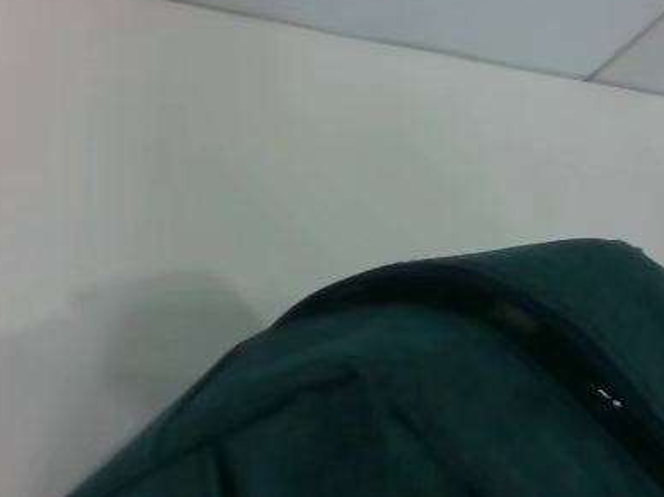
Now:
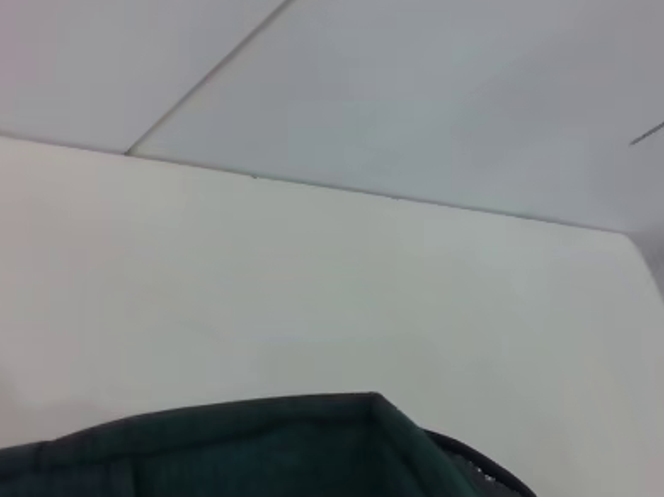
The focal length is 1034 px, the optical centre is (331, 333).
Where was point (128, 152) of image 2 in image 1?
[589, 78]
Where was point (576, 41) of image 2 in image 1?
out of view
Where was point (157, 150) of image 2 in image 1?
[616, 76]
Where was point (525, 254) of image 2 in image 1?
out of view
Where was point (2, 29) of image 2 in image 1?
out of view
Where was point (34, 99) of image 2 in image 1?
[515, 24]
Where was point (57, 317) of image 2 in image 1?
[519, 229]
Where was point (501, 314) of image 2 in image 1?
out of view
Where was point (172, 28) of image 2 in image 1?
out of view
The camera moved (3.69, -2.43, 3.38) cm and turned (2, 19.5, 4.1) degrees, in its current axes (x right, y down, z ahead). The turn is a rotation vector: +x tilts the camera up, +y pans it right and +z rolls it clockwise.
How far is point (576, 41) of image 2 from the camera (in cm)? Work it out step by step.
Same point in image 1: out of view, so can't triangulate
Estimated depth ~ 56.8 cm
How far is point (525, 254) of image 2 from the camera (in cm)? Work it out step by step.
Same point in image 1: out of view, so can't triangulate
Estimated depth ~ 79.8 cm
